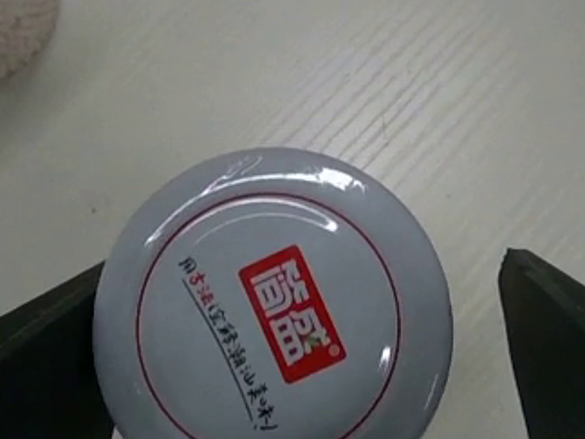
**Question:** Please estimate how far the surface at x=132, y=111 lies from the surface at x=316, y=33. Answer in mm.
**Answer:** About 63 mm.

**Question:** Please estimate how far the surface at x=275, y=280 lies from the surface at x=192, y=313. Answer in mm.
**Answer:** About 14 mm.

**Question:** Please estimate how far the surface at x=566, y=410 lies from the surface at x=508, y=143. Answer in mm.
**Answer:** About 122 mm.

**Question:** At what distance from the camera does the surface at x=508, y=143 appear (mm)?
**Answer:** About 212 mm.

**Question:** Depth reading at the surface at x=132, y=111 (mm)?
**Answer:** About 227 mm.

